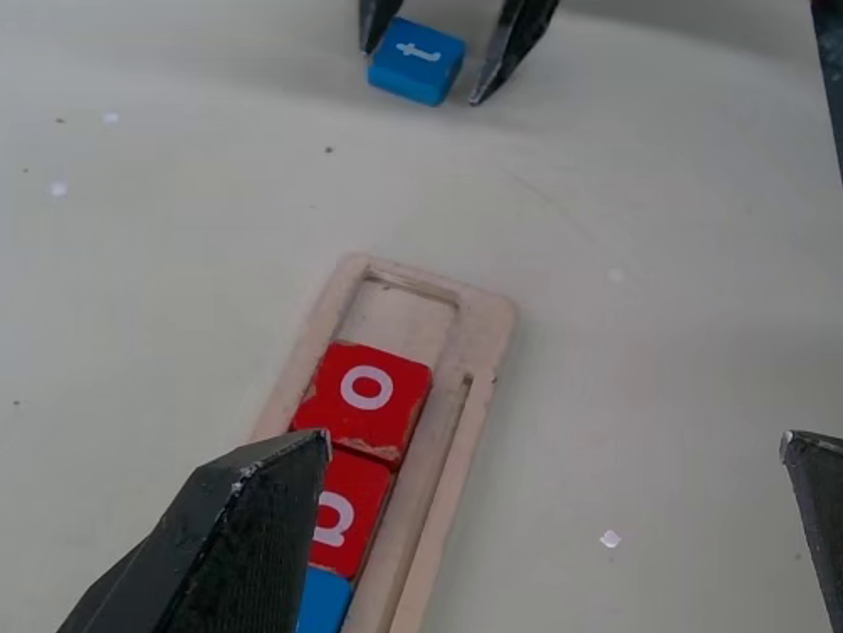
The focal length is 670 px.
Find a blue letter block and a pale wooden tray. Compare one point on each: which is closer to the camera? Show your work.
Blue letter block: at (417, 62), depth ≈ 25.1 cm
Pale wooden tray: at (424, 318), depth ≈ 21.1 cm
Depths: 21.1 < 25.1
Closer to the camera: pale wooden tray
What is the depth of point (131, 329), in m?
0.196
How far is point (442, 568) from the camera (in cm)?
18.0
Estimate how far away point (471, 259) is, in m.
0.226
